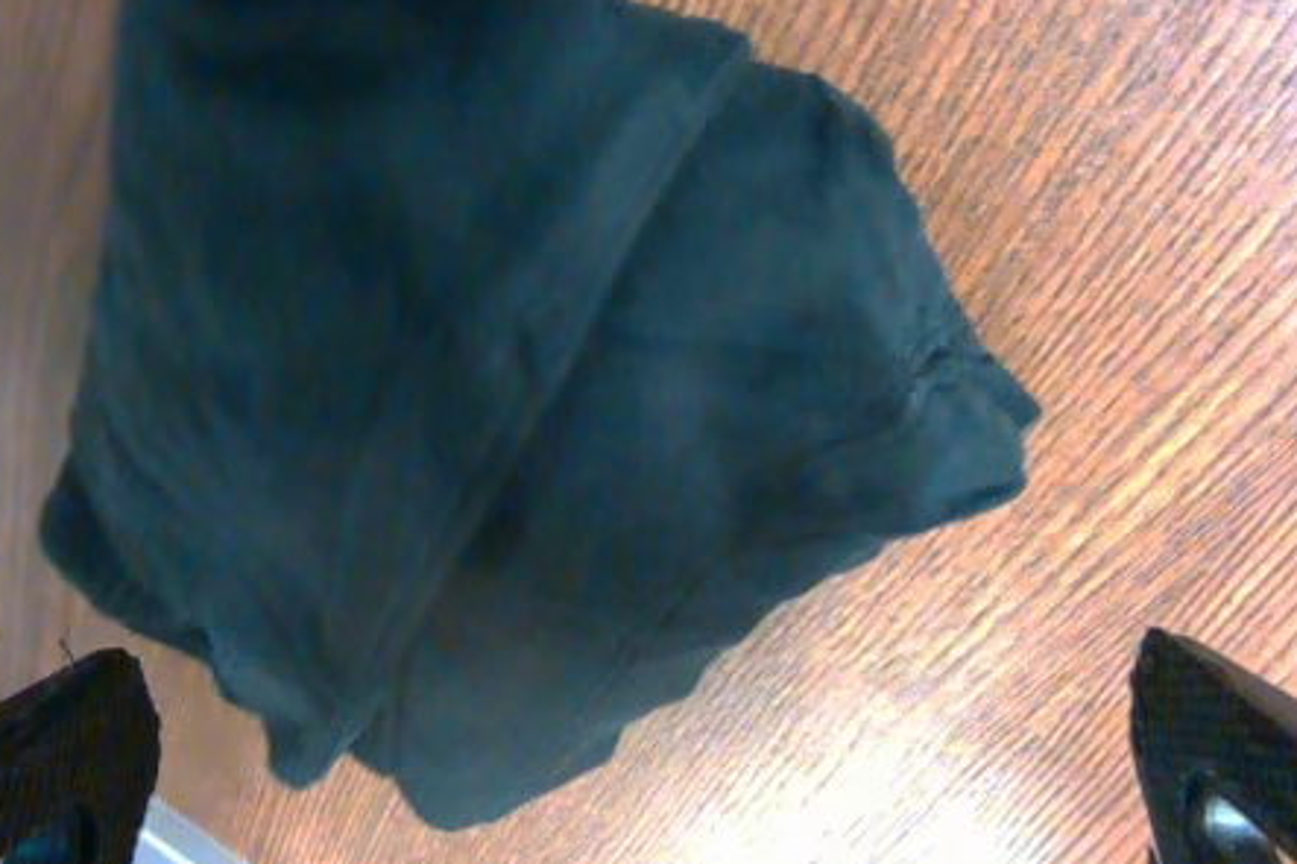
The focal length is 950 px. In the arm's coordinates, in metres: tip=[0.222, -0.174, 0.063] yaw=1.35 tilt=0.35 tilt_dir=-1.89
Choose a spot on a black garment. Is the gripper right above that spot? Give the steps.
Black garment: pixel (543, 376)
Going straight down, the gripper lands at: (720, 474)
Error right in the image ≈ -0.026 m
Error up in the image ≈ 0.014 m
Image right, in the arm's axes = (cos(yaw), sin(yaw)) = (cos(1.35), sin(1.35)) = (0.219, 0.976)
Image up, in the arm's axes = (-sin(yaw), cos(yaw)) = (-0.976, 0.219)
Move = error right × image right + error up × image up = -0.026 × (0.219, 0.976) + 0.014 × (-0.976, 0.219) = (-0.019, -0.022) m
Target = tip + move = (0.222, -0.174) + (-0.019, -0.022) = (0.203, -0.196) m
Length of the move = √((-0.019)² + (-0.022)²) = 0.029 m
Lined up (within 0.02 m)? 0.029 ≥ 0.02, so no
